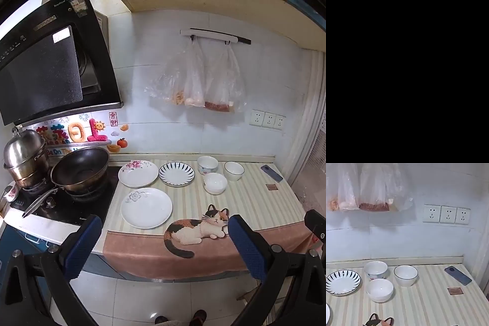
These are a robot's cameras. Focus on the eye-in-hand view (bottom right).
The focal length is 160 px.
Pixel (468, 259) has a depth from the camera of 941 millimeters.
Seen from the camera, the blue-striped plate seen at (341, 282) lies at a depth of 727 millimeters.
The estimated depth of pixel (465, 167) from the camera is 704 millimeters.
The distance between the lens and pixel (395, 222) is 783 millimeters.
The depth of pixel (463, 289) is 756 millimeters.
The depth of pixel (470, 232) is 885 millimeters.
